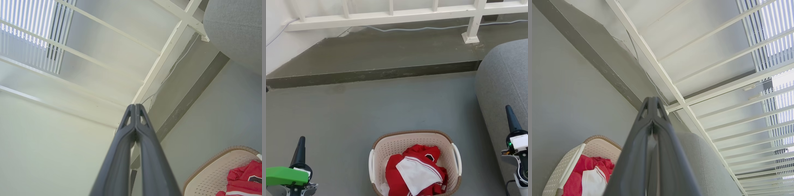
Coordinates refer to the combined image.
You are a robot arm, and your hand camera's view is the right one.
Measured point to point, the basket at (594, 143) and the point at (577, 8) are 66.3 cm apart.
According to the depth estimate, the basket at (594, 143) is 40.0 cm from the camera.
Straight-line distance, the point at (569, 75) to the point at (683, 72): 82.0 cm.
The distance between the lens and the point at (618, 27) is 80.5 cm.
